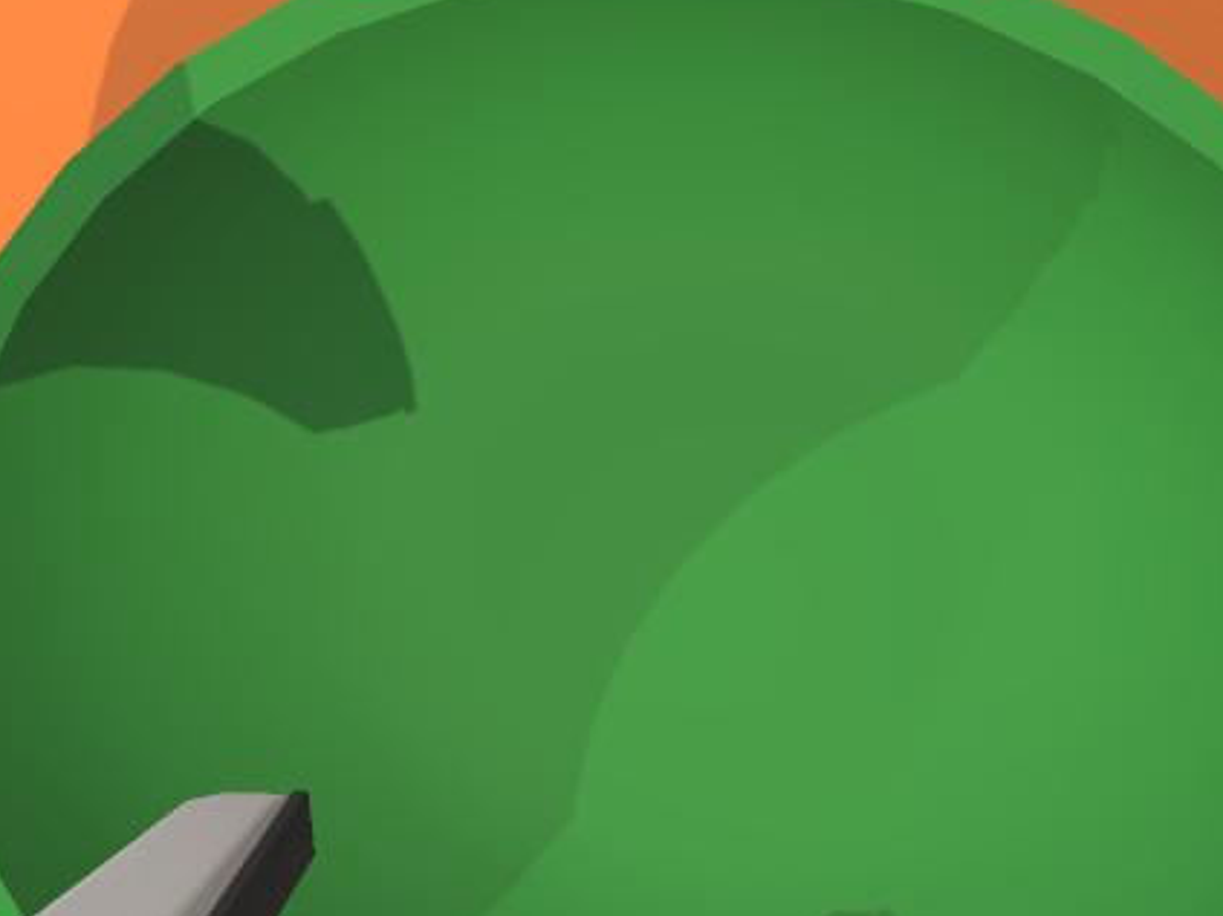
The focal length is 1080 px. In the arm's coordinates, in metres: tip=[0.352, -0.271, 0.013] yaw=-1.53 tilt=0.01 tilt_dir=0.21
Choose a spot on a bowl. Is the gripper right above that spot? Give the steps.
Bowl: pixel (709, 527)
Spot straight below the gripper: (833, 612)
Offset right in the picture ≈ -0.012 m
Offset up in the picture ≈ 0.008 m
Picture right, in the arm's axes = (cos(yaw), sin(yaw)) = (cos(-1.53), sin(-1.53)) = (0.041, -0.999)
Picture up, in the arm's axes = (-sin(yaw), cos(yaw)) = (0.999, 0.041)
Move = offset right × picture right + offset up × picture up = -0.012 × (0.041, -0.999) + 0.008 × (0.999, 0.041) = (0.008, 0.012) m
Target = tip + move = (0.352, -0.271) + (0.008, 0.012) = (0.360, -0.259) m
Distance to move = √(0.008² + 0.012²) = 0.014 m
Lined up (within 0.02 m)? 0.014 < 0.02, so yes
